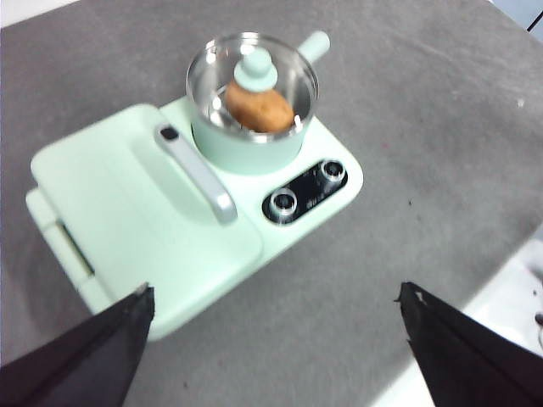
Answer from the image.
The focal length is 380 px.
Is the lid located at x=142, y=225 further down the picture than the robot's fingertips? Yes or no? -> no
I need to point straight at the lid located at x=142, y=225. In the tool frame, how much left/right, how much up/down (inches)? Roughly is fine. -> left 6 inches and down 4 inches
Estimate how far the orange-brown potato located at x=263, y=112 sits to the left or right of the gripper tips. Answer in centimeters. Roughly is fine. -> left 2 centimeters
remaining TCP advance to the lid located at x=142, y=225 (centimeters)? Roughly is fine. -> roughly 28 centimeters
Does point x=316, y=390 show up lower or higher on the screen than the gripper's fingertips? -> lower
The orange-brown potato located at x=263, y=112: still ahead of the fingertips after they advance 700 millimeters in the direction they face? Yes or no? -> no
